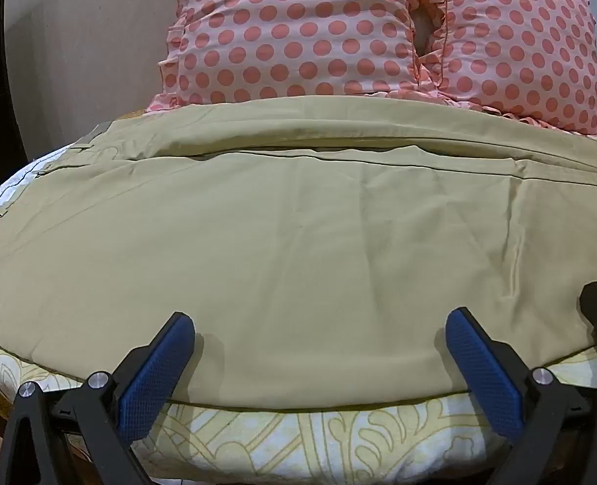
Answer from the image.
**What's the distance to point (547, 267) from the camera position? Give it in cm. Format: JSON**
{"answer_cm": 12.2}

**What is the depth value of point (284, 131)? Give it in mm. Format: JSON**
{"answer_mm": 253}

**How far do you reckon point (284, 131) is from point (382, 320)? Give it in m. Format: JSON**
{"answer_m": 0.194}

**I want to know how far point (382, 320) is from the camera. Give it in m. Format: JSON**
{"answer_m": 0.115}

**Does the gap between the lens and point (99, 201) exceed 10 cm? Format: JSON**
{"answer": true}

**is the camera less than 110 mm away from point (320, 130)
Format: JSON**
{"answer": false}

